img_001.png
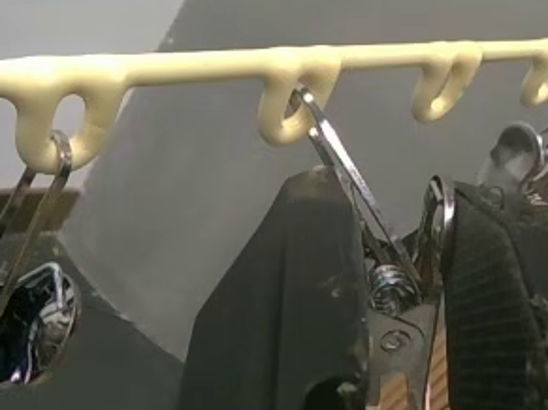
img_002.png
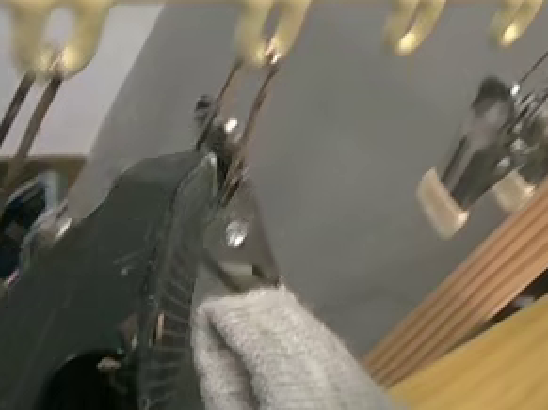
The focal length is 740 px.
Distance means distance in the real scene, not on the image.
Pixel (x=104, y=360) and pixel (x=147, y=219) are 19mm apart.
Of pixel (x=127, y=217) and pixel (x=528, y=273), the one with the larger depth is pixel (x=528, y=273).
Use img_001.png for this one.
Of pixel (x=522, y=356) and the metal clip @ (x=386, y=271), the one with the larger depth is the metal clip @ (x=386, y=271).
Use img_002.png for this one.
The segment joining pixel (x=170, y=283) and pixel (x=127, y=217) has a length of 8mm.
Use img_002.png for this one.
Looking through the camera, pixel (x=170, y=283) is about 80mm away.
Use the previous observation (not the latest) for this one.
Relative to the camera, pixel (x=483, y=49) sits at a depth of 149mm.
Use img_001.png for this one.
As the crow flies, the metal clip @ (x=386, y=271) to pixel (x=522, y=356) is 35mm.
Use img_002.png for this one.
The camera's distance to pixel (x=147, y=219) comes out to 81mm.
